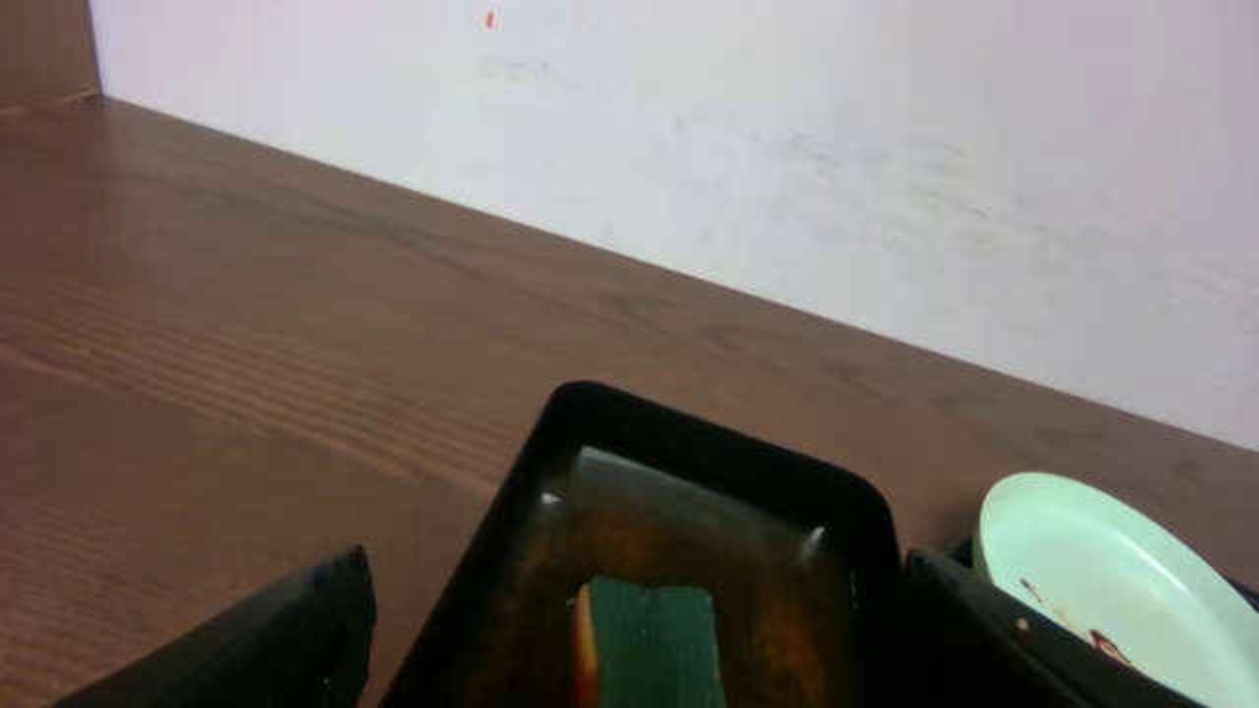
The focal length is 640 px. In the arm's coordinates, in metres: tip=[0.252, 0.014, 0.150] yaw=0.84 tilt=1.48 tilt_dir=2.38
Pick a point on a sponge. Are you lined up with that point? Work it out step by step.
Sponge: pixel (652, 640)
Going straight down, the gripper lands: below the picture
Offset right in the picture ~ 0.045 m
Offset up in the picture ~ 0.083 m
Picture right, in the arm's axes = (cos(yaw), sin(yaw)) = (cos(0.84), sin(0.84)) = (0.667, 0.745)
Picture up, in the arm's axes = (-sin(yaw), cos(yaw)) = (-0.745, 0.667)
Move = offset right * picture right + offset up * picture up = 0.045 * (0.667, 0.745) + 0.083 * (-0.745, 0.667) = (-0.032, 0.089) m
Target = tip + move = (0.252, 0.014) + (-0.032, 0.089) = (0.220, 0.103) m
Length of the move = sqrt((-0.032)**2 + 0.089**2) = 0.095 m
Lined up (within 0.02 m)? 0.095 >= 0.02, so no
